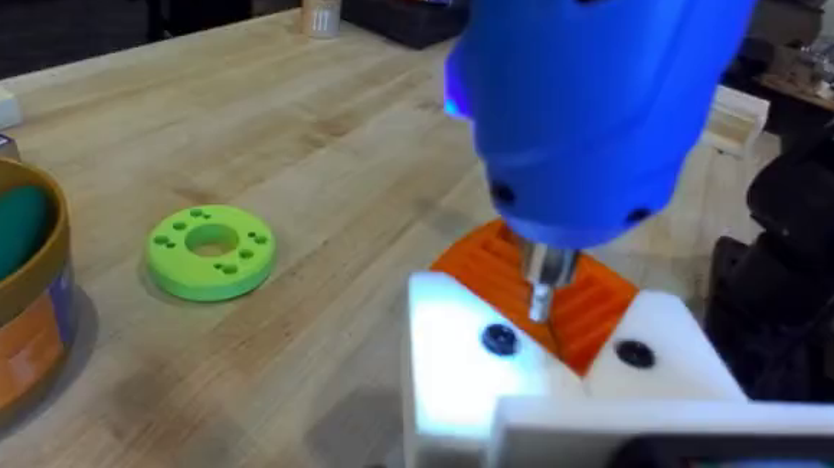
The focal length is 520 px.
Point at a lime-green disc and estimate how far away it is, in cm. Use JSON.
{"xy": [211, 245], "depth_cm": 39.7}
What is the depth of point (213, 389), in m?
0.308
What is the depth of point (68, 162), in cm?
46.0
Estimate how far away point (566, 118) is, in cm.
8.0
